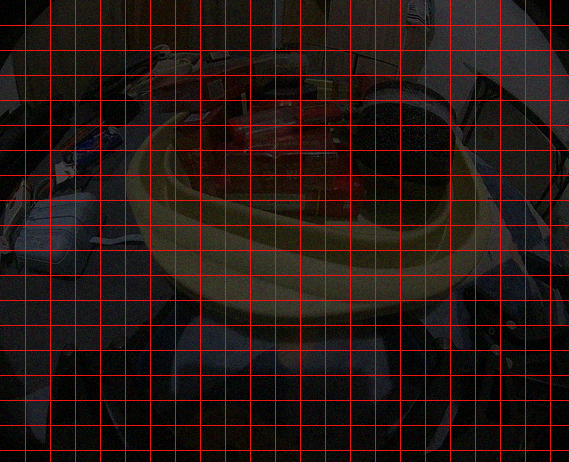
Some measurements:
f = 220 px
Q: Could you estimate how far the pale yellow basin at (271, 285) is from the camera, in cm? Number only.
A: 6.7
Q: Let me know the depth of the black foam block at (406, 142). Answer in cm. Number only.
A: 8.7
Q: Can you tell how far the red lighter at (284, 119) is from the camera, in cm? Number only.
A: 10.5
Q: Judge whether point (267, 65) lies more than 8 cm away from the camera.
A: Yep.
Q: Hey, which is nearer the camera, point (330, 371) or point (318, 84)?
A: point (330, 371)
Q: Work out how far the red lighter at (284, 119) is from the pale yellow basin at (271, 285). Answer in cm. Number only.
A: 8.4
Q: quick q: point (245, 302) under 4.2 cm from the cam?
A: Nope.
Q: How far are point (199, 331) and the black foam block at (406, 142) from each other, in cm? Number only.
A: 13.0
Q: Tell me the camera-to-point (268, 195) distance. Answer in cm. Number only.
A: 11.1
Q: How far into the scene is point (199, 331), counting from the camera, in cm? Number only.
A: 8.7
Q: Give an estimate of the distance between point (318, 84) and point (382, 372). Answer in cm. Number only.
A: 27.3
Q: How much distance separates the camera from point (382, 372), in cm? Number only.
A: 7.7
